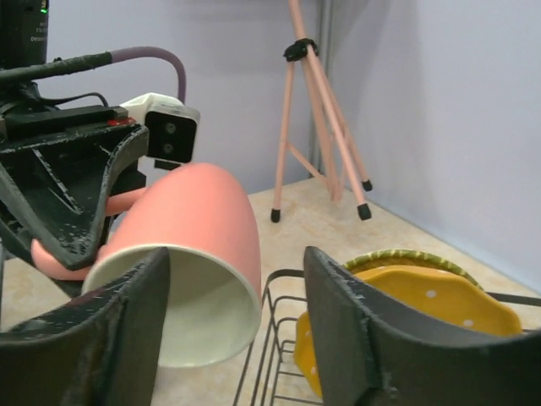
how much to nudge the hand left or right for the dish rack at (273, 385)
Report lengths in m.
right 0.033 meters
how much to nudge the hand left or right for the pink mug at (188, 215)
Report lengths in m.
left 0.023 meters
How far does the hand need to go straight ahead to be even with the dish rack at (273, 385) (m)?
0.032 meters
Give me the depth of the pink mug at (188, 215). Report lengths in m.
0.171 meters
